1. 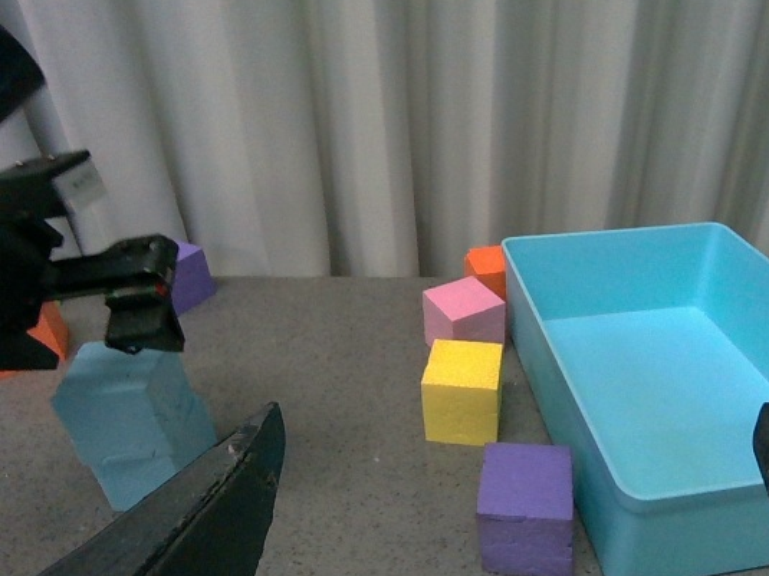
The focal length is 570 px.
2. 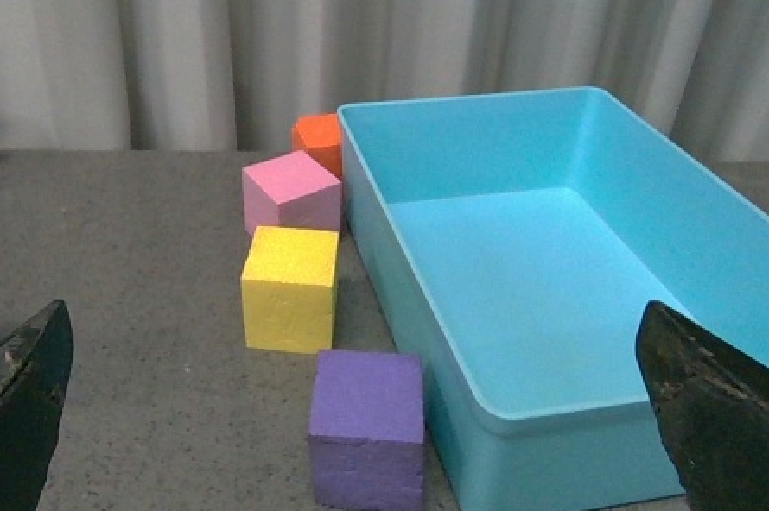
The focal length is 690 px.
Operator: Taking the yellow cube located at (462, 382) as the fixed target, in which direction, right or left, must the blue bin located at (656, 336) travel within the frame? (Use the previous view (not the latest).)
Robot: left
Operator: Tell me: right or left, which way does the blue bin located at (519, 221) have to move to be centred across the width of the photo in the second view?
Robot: left
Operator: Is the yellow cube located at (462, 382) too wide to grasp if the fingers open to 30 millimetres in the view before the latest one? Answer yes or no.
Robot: yes
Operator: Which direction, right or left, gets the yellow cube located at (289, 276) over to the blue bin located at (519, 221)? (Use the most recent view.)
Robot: right
